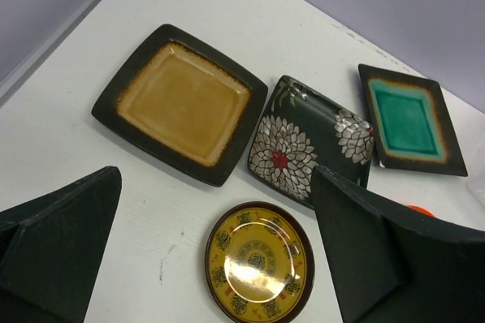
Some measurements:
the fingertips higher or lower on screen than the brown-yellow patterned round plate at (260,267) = Higher.
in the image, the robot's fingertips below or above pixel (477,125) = Below.
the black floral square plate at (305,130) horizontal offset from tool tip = 12.8 cm right.
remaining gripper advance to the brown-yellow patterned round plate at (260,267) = 4.4 cm.
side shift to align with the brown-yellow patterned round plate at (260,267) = 4.8 cm right.
